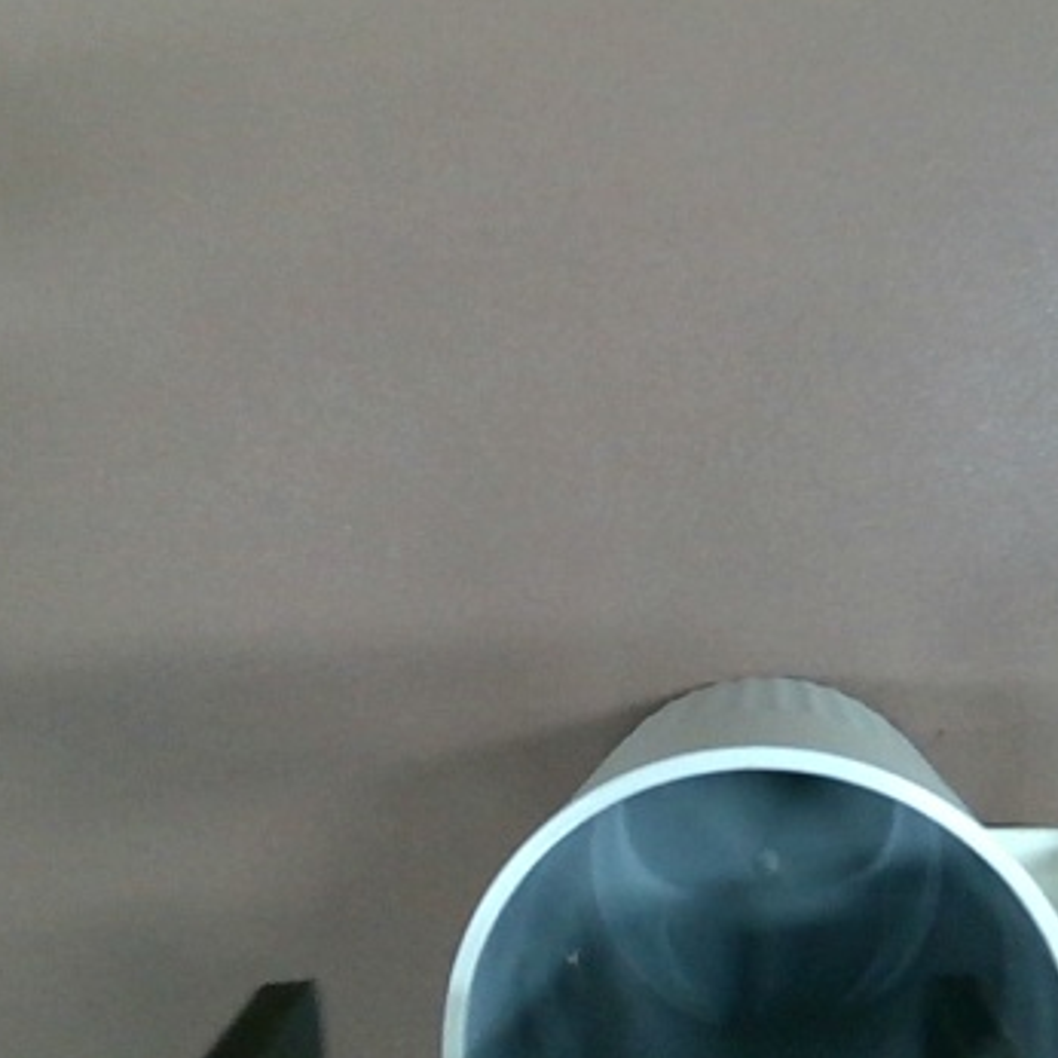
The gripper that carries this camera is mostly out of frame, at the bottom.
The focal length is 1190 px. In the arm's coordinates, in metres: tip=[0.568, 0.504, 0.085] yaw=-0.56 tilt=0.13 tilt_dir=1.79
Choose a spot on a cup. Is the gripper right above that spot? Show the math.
Cup: at (683, 1038)
Going straight down, the gripper lands at: (677, 870)
Error right in the picture ~ 0.004 m
Error up in the picture ~ -0.025 m
Picture right, in the arm's axes = (cos(yaw), sin(yaw)) = (cos(-0.56), sin(-0.56)) = (0.847, -0.531)
Picture up, in the arm's axes = (-sin(yaw), cos(yaw)) = (0.531, 0.847)
Move = error right * picture right + error up * picture up = 0.004 * (0.847, -0.531) + (-0.025) * (0.531, 0.847) = (-0.010, -0.023) m
Goal = tip + move = (0.568, 0.504) + (-0.010, -0.023) = (0.558, 0.481) m
Distance to move = sqrt((-0.010)**2 + (-0.023)**2) = 0.025 m
Lined up (within 0.02 m)? 0.025 >= 0.02, so no
